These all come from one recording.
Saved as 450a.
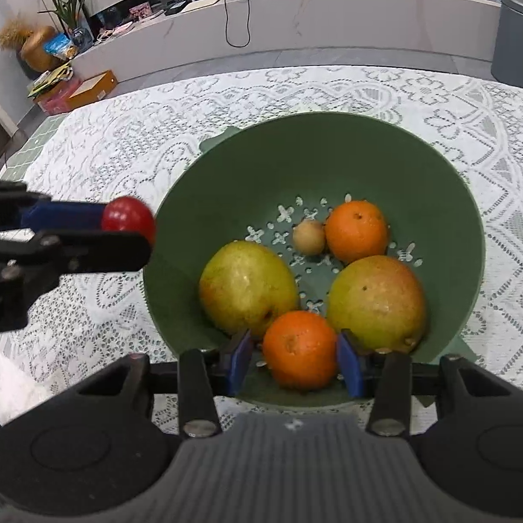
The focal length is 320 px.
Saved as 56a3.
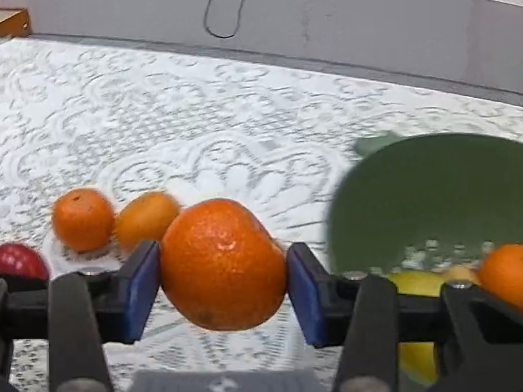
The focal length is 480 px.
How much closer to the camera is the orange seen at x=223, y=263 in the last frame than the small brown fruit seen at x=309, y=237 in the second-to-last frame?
10.8 cm
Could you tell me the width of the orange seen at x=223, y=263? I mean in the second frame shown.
3.5 cm
